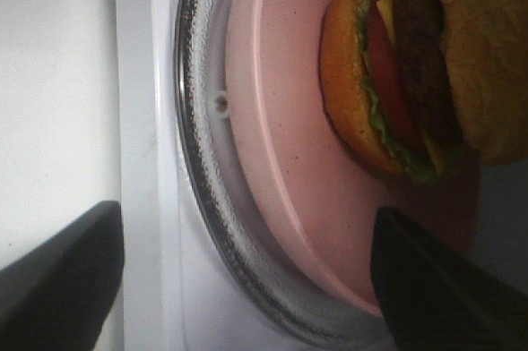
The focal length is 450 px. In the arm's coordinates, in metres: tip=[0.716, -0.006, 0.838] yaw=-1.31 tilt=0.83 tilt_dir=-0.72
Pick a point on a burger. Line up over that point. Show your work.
Burger: at (430, 39)
Where the gripper would land: (156, 215)
Gap right in the image: about 0.091 m
Gap up in the image: about 0.068 m
Image right, in the arm's axes = (cos(yaw), sin(yaw)) = (cos(-1.31), sin(-1.31)) = (0.258, -0.966)
Image up, in the arm's axes = (-sin(yaw), cos(yaw)) = (0.966, 0.258)
Move = gap right * image right + gap up * image up = 0.091 * (0.258, -0.966) + 0.068 * (0.966, 0.258) = (0.089, -0.070) m
Goal = tip + move = (0.716, -0.006) + (0.089, -0.070) = (0.805, -0.076) m
Length of the move = sqrt(0.089^2 + (-0.070)^2) = 0.113 m
Lined up before moving (within 0.02 m)? 0.113 >= 0.02, so no
